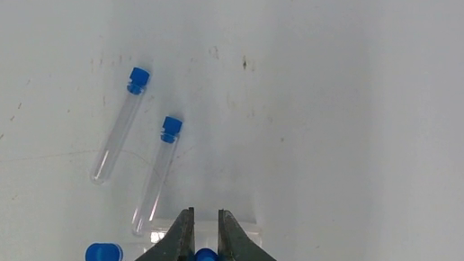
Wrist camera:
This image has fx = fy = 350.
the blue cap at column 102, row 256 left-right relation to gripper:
Left.
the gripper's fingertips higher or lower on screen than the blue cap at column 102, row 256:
Higher.
